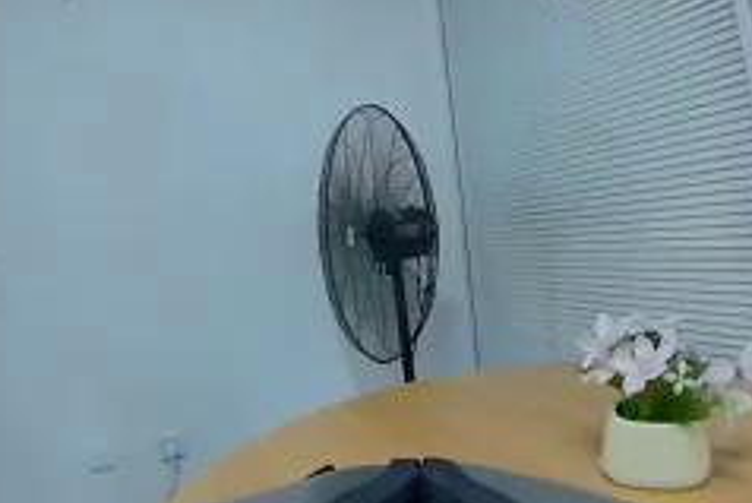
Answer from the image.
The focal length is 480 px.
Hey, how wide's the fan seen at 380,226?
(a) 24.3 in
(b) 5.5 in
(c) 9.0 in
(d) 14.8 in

d

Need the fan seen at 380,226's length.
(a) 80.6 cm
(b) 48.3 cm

a

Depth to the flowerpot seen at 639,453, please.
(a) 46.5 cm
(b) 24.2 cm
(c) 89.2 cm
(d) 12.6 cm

a

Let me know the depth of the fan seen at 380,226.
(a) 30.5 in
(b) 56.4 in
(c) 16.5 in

b

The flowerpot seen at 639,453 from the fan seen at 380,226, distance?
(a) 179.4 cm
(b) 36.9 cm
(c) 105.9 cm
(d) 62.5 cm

c

